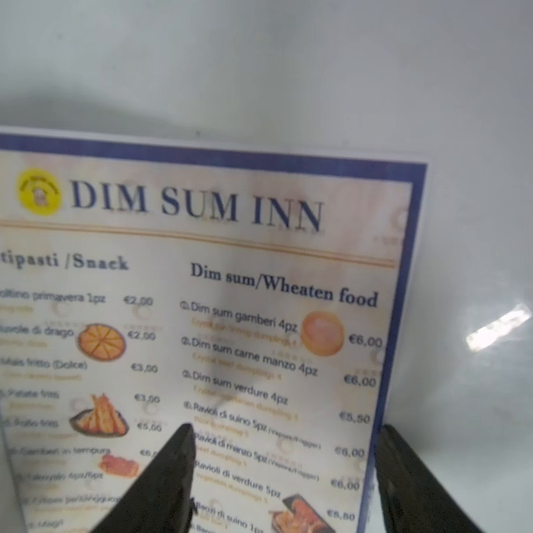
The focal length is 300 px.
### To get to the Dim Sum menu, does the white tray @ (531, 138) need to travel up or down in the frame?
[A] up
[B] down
[B] down

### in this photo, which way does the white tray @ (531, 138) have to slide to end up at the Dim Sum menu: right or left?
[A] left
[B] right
[A] left

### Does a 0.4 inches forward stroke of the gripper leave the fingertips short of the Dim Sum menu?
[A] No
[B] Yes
[B] Yes

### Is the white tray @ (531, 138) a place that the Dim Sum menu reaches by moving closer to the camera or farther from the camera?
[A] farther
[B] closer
[B] closer

